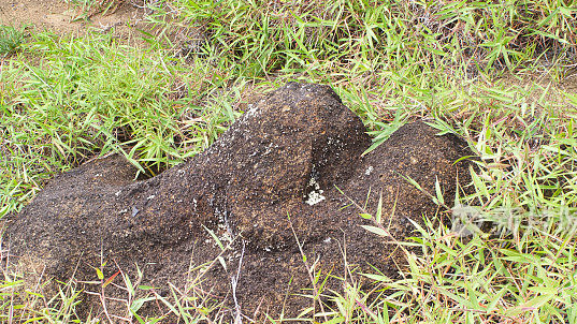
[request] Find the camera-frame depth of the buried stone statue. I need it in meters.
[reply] Looks like 2.26 m.
